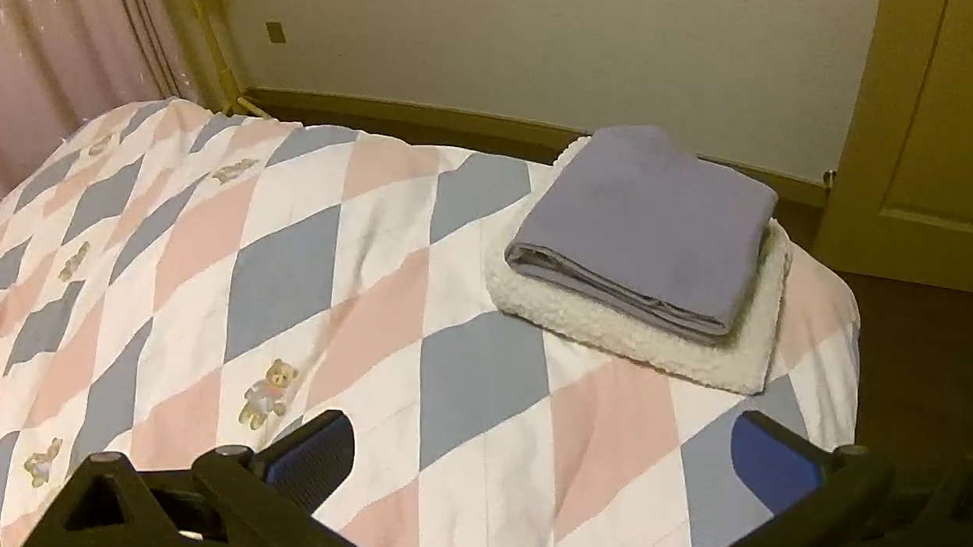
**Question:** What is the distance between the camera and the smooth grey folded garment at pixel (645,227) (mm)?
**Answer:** 519 mm

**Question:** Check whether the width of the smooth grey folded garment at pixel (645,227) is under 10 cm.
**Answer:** no

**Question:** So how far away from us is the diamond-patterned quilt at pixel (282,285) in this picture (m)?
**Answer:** 0.626 m

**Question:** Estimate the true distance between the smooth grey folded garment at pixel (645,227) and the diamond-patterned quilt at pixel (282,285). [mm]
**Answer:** 412 mm

